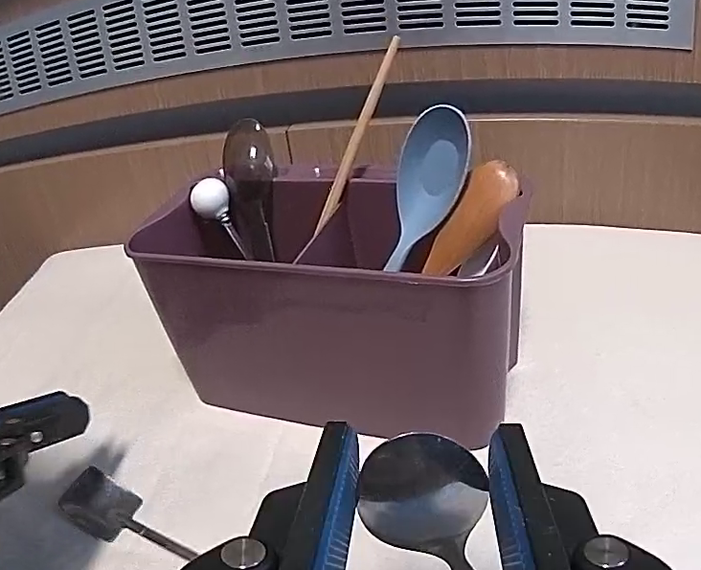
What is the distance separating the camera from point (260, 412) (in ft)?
1.033

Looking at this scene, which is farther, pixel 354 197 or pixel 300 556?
pixel 354 197

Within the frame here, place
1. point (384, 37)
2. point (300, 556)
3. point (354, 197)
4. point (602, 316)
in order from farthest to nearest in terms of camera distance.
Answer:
point (384, 37) → point (602, 316) → point (354, 197) → point (300, 556)

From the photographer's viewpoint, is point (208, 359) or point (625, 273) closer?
point (208, 359)

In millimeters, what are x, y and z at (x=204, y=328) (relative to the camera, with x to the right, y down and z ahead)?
(-73, 21, 286)

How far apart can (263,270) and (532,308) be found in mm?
182

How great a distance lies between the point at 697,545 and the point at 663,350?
0.419 feet

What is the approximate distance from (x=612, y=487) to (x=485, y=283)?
0.388ft

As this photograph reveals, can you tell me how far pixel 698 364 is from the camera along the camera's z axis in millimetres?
287

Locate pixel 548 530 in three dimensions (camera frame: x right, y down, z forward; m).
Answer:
(0.029, 0.037, 0.080)

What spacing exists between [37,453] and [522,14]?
0.407 m

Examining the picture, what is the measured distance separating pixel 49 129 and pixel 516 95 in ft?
1.281

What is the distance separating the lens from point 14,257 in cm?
55.8

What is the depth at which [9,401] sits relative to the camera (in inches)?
14.11

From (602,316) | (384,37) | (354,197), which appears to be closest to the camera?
(354,197)

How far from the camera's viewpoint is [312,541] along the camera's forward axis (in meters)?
0.082

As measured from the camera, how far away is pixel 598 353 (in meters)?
0.310

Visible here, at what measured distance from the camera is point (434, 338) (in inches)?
9.28

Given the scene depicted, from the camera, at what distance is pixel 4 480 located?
0.179m

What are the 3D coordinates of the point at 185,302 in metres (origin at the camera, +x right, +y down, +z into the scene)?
(-0.080, 0.008, 0.279)

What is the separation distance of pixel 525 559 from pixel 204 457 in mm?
249

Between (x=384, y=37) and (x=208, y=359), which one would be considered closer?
(x=208, y=359)

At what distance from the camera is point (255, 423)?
312 millimetres
